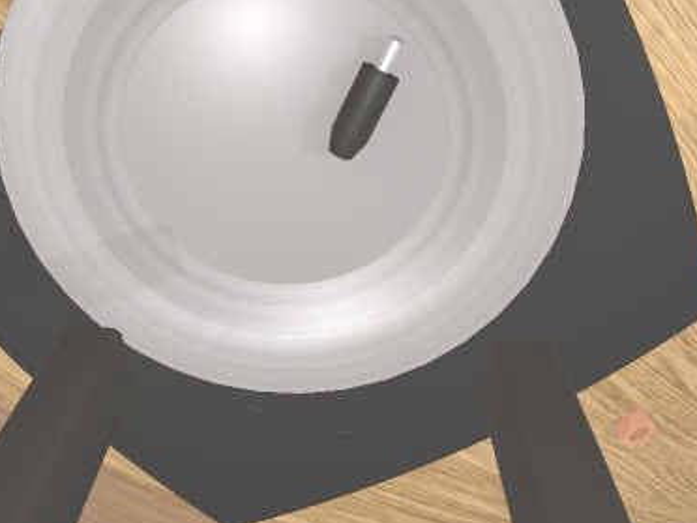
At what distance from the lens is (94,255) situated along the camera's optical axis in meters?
0.18

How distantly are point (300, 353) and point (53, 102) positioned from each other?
0.12 meters

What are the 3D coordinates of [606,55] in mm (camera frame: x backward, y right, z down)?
(-156, 88, -67)

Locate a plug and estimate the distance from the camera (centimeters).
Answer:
(366, 102), 14.8 centimeters

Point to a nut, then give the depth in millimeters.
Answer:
(632, 422), 253 millimeters

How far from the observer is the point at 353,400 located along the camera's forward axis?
0.778 ft

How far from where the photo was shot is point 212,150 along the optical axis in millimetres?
167

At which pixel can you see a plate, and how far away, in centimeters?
(238, 90), 15.6 centimeters

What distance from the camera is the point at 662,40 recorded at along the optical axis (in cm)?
15.3

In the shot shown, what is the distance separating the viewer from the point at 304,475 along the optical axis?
0.27 m

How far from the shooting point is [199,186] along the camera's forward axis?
0.17m

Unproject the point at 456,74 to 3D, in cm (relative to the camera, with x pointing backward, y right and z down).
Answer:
(-15.3, 3.3, -5.6)

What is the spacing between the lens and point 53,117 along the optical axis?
0.489 ft

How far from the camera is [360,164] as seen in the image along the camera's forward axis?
6.74 inches
